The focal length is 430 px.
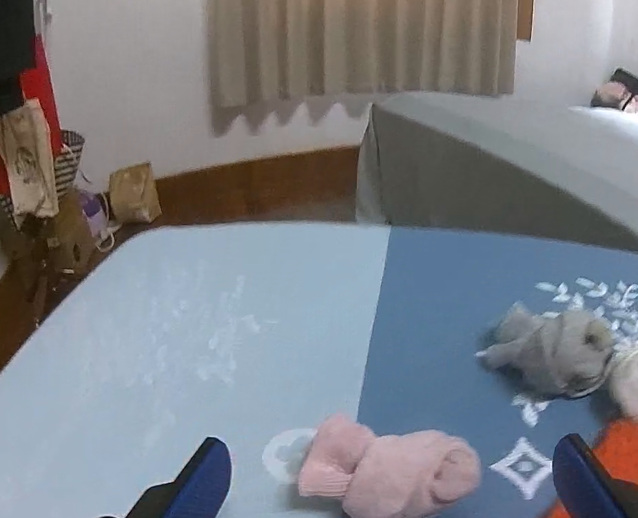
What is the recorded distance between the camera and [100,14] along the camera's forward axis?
1.478 metres

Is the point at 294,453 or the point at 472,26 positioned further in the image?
the point at 472,26

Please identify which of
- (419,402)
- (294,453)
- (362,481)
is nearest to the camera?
(362,481)

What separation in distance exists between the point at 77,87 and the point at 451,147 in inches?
64.78

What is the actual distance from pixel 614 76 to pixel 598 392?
9.843 ft

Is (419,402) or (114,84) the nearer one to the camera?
(419,402)

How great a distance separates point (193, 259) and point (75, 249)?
140.7cm

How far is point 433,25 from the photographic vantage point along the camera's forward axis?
179.1 centimetres

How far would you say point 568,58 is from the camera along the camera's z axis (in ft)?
6.932

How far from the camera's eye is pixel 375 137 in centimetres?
154.5

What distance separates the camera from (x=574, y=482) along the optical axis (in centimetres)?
7.8

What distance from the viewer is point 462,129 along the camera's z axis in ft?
3.491

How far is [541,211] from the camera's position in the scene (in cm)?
75.8

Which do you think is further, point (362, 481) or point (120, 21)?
point (120, 21)

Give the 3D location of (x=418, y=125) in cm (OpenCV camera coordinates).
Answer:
(29.0, -41.6, 123.2)

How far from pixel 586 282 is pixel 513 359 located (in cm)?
13.8

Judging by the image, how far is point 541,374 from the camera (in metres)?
0.184

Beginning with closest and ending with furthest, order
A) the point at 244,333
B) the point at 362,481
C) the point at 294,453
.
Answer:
the point at 362,481, the point at 294,453, the point at 244,333

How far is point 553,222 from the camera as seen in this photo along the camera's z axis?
0.723 metres

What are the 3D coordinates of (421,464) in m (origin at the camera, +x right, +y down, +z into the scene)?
(0.034, 0.071, 0.131)

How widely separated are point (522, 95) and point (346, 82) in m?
1.095

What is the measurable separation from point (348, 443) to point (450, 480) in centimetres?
4.0

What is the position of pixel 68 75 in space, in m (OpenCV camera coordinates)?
(-1.169, -0.868, 1.555)
